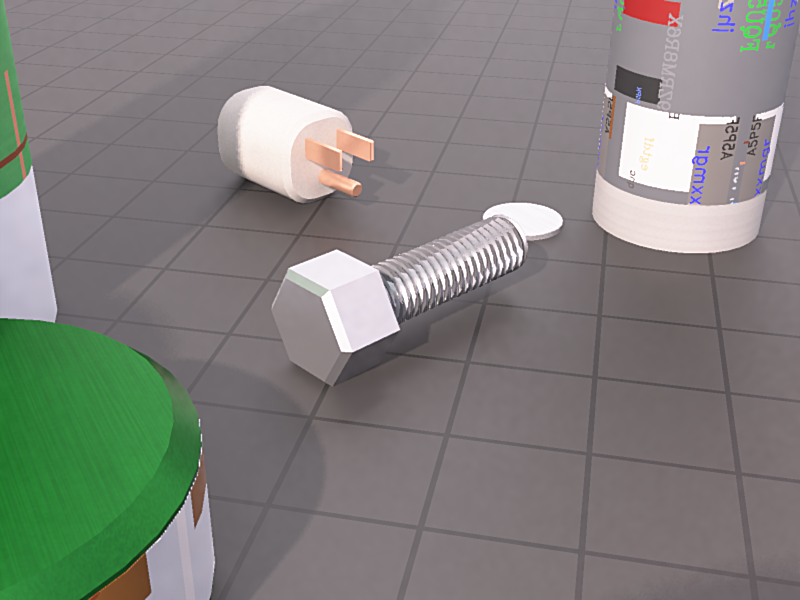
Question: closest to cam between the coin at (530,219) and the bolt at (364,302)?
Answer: the bolt

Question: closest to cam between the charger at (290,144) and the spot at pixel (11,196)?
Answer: the spot at pixel (11,196)

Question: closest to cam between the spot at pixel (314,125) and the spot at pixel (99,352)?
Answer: the spot at pixel (99,352)

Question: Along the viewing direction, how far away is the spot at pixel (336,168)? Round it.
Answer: 30 centimetres

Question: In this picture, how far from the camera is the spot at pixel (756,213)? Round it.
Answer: 30 centimetres

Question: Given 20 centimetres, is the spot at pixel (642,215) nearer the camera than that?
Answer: nope

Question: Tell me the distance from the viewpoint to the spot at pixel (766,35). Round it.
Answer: 27 centimetres

